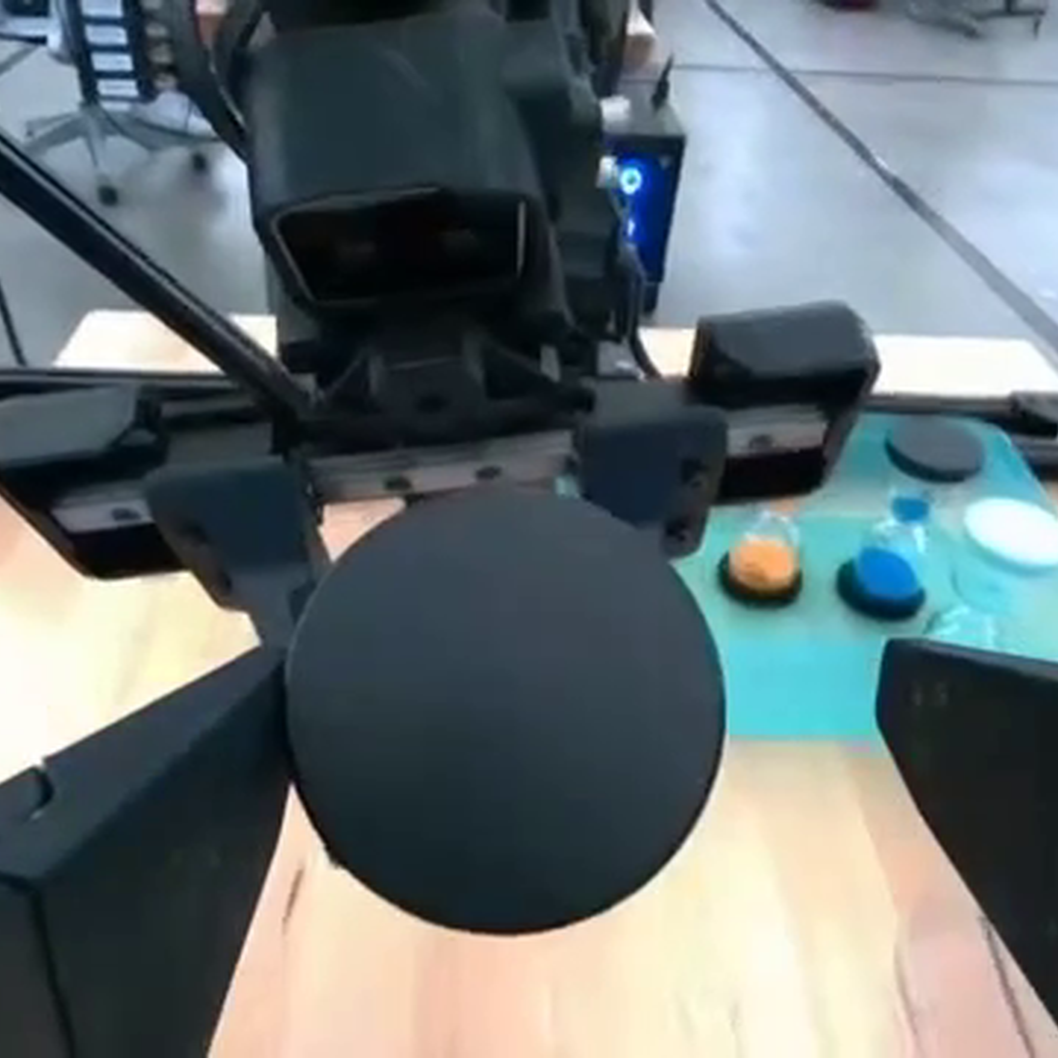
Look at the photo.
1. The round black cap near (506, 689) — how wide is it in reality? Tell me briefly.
About 1.7 in, judging by the image.
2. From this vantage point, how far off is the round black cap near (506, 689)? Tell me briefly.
Somewhere near 3.8 in.
